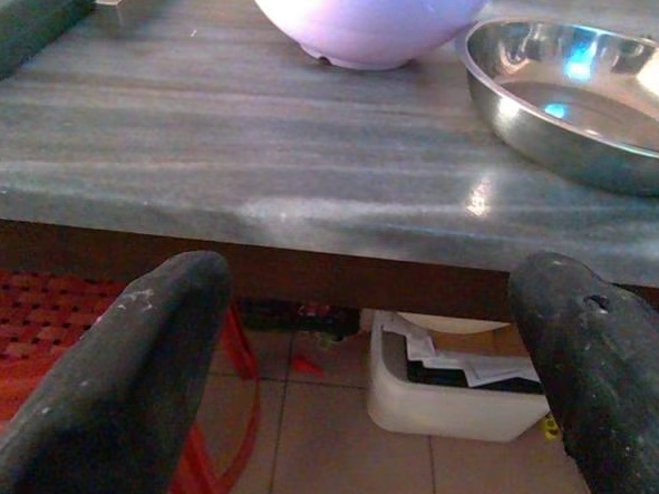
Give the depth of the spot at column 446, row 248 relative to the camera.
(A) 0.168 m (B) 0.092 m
A
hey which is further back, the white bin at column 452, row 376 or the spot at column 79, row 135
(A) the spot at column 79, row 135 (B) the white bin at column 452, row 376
B
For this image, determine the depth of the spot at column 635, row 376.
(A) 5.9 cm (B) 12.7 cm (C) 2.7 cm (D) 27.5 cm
A
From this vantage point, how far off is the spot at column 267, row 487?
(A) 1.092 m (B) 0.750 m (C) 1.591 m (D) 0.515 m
B
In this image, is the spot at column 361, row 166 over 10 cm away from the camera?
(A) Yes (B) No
A
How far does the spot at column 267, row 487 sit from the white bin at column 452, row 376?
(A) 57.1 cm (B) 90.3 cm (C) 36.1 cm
C
